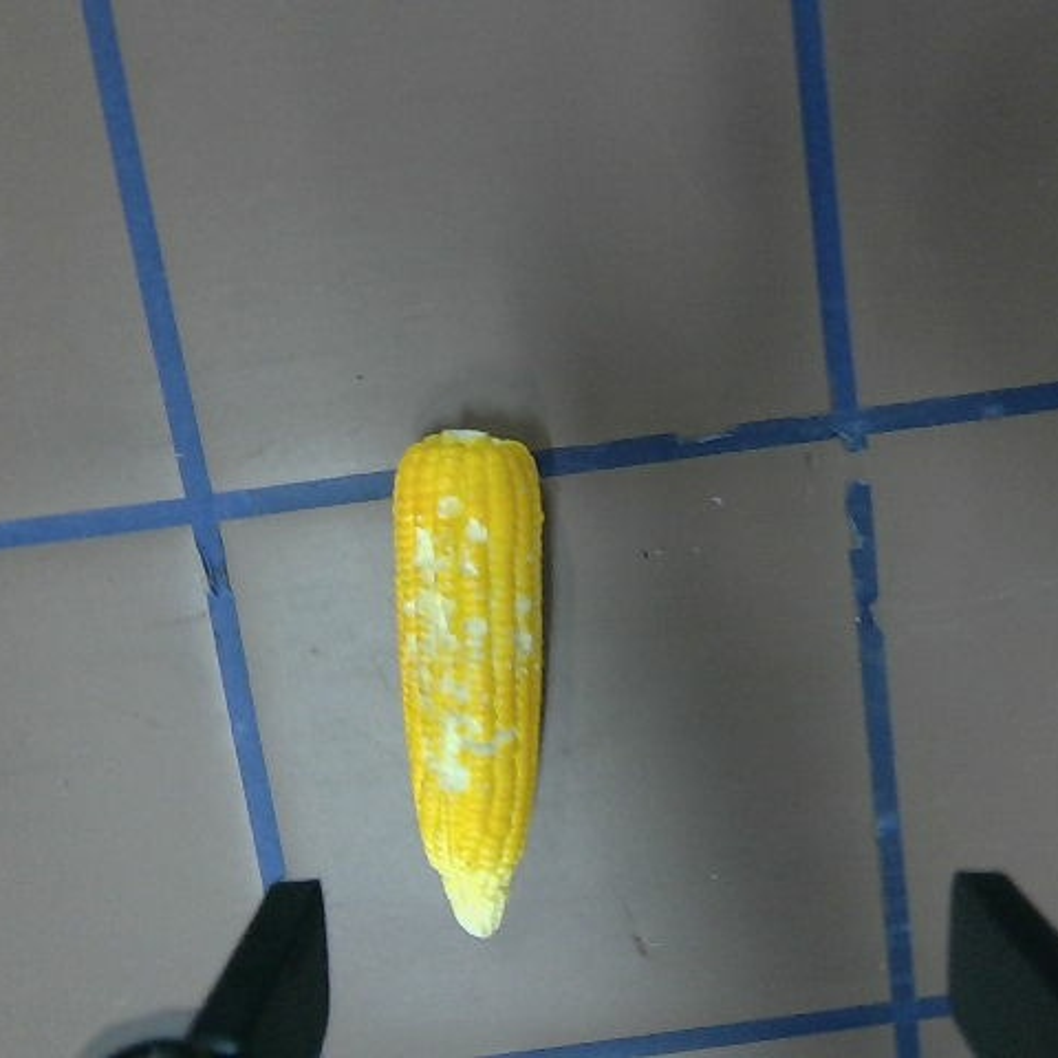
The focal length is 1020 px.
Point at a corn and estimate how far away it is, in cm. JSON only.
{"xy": [468, 519], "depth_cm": 32.7}
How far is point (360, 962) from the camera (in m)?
0.404
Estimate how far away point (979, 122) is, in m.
0.353
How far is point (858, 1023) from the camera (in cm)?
41.2
